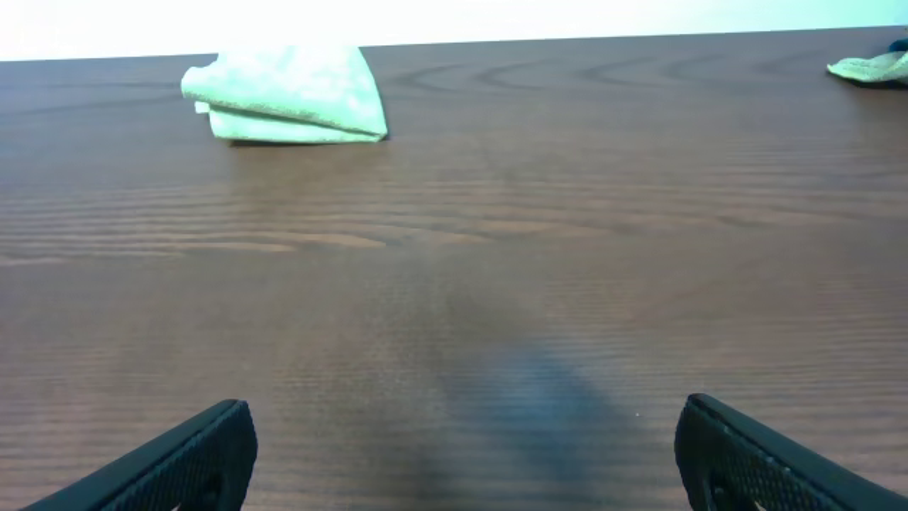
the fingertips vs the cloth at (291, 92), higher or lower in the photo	lower
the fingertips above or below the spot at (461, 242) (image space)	below
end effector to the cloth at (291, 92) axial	13 inches
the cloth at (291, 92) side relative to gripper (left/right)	left
